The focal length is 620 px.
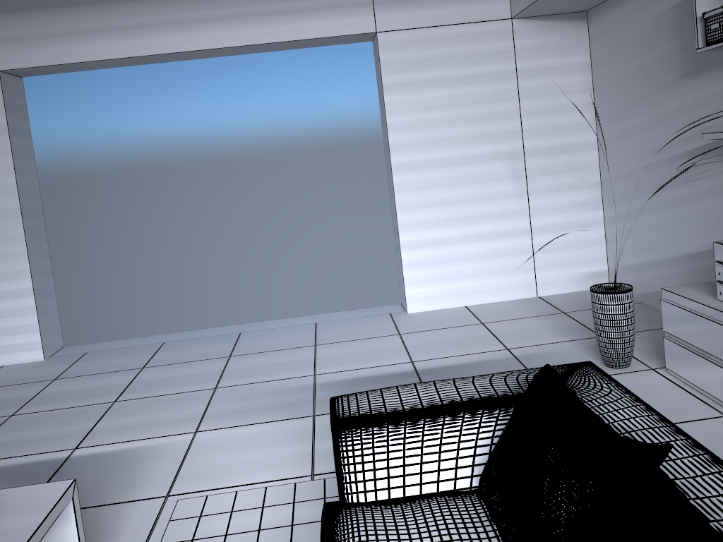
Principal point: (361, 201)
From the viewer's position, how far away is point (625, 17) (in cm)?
432

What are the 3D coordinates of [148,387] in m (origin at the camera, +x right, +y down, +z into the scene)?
(-1.34, 1.17, 3.93)

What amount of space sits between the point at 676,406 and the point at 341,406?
5.93 ft

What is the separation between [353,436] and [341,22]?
3.61 meters

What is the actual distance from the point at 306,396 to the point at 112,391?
1.34 m

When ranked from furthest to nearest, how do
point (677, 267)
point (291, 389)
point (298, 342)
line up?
point (298, 342) > point (677, 267) > point (291, 389)

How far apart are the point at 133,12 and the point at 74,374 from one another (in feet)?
8.75

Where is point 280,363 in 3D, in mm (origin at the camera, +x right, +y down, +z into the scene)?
(-533, 1064, 4104)

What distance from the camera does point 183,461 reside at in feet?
9.40

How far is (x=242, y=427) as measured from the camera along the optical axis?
10.4 feet

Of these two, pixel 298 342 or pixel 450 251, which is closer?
pixel 298 342

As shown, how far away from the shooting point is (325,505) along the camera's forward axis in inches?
71.4

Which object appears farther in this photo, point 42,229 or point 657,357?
point 42,229

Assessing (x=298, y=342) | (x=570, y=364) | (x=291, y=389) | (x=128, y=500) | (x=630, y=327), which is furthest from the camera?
(x=298, y=342)

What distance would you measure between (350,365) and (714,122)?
2557mm

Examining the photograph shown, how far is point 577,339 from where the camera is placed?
12.8ft

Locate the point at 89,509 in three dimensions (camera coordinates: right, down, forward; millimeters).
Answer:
(-1108, 1254, 2532)

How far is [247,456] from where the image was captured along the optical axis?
284 centimetres

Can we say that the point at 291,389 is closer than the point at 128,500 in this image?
No

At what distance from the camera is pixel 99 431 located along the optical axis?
3.32 meters

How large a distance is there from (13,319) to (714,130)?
4994mm

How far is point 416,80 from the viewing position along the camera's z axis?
484 centimetres

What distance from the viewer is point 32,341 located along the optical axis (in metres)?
4.79
